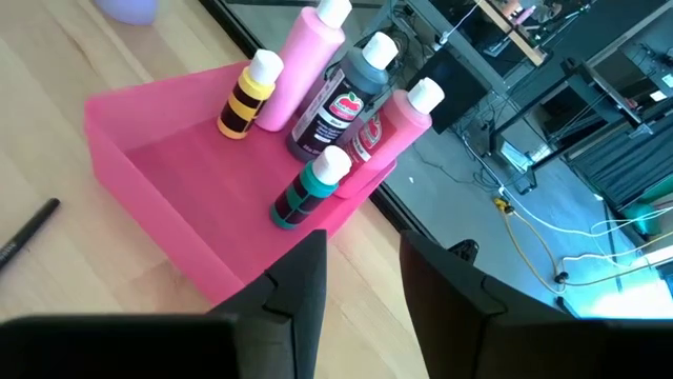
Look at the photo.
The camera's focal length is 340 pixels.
[request] Is the tall pink bottle near [317, 37] down or up from the pink-red tray near [197, 182], going by the image?
[reply] up
[request] Seen from the wrist camera, is moving the pink-red tray near [197, 182] toward the tall pink bottle near [317, 37] a move to the right or to the left?
[reply] right
[request] which way does the yellow paint bottle near [256, 84] move in the image to get to the pink-red tray near [197, 182], up or down?
[reply] down
